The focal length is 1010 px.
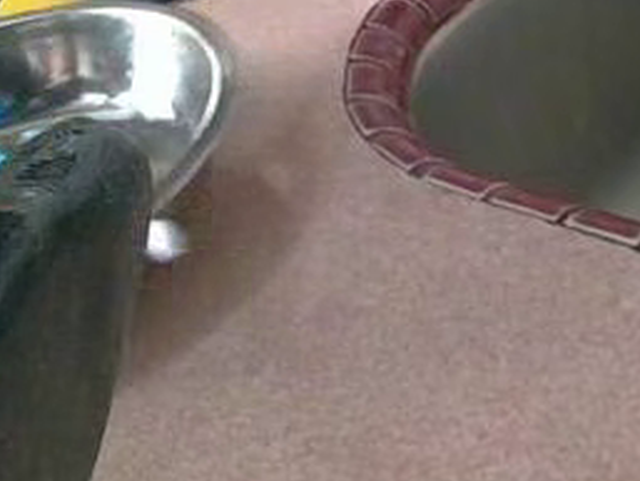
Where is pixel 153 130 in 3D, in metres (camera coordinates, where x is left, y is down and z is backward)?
(0.045, -0.031, -0.279)

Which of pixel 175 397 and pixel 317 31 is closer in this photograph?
pixel 175 397

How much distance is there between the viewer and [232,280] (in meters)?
0.24

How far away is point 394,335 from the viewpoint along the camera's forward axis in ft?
0.69

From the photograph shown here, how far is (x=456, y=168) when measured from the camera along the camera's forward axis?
9.75 inches

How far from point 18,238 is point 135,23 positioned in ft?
0.72

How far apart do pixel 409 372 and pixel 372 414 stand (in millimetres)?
12

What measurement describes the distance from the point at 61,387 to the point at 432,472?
4.49 inches

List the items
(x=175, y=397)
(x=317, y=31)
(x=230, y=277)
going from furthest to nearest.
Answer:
1. (x=317, y=31)
2. (x=230, y=277)
3. (x=175, y=397)

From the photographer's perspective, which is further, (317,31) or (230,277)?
(317,31)

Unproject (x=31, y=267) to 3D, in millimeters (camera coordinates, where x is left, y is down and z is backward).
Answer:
(21, 2, -75)

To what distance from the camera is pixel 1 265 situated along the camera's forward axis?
73 millimetres

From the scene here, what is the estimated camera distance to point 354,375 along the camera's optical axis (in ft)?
0.68

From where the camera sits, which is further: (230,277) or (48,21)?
(48,21)

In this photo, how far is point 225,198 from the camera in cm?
26.4

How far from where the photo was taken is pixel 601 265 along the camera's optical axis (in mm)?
209

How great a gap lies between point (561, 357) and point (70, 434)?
0.13 meters

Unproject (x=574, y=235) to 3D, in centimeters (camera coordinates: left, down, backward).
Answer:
(-5.6, -0.1, -21.8)

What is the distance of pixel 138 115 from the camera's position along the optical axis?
0.941 ft

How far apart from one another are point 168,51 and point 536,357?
141 millimetres

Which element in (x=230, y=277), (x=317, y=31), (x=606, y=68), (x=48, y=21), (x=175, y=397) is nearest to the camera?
(x=175, y=397)

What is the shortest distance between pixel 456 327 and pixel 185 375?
5.8 cm

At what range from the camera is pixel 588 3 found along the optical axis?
0.39 meters
